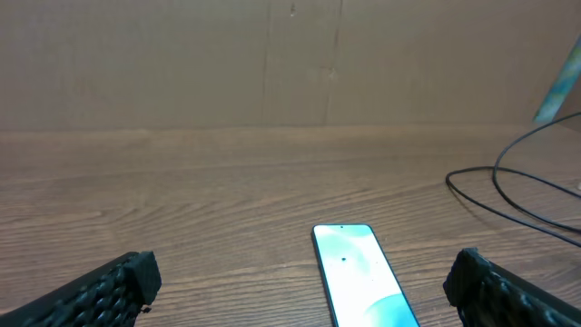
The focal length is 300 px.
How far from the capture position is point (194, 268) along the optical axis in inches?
11.76

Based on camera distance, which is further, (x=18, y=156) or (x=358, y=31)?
(x=358, y=31)

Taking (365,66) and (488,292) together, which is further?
(365,66)

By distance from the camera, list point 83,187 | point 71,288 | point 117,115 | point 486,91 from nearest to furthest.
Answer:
point 71,288 < point 83,187 < point 117,115 < point 486,91

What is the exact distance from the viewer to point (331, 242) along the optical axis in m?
0.339

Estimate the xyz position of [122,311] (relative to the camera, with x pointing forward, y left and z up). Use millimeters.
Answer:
(83, 48, -42)

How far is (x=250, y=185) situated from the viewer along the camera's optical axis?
1.427 feet

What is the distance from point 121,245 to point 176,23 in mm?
380

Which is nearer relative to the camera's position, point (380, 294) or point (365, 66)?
point (380, 294)

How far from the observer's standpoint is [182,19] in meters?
0.504

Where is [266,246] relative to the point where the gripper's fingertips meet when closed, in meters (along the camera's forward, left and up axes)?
(0.239, 0.027, -0.059)

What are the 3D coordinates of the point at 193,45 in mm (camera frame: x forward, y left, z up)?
(527, 175, 213)

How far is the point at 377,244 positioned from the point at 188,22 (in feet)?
1.539

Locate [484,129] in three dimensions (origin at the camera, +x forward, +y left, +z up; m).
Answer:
(0.758, -0.500, 0.091)

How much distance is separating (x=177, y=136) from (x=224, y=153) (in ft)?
0.371

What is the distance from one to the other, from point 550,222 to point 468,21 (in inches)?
18.19

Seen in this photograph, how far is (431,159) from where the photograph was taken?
1.875ft

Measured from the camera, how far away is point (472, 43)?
67.8cm

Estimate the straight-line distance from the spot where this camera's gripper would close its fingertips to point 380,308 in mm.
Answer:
216

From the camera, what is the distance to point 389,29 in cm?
61.2

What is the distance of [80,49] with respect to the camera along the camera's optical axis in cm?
48.3

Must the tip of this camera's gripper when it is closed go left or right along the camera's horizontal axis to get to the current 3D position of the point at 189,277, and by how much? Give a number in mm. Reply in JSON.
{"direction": "left", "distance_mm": 99}

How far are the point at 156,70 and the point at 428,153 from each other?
1.786ft

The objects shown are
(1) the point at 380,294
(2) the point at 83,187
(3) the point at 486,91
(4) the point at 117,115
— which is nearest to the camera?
(1) the point at 380,294

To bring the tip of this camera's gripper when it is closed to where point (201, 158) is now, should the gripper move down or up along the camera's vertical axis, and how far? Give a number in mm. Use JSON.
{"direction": "up", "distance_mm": 44}

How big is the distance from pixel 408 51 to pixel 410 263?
494 millimetres

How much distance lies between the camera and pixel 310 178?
0.469 meters
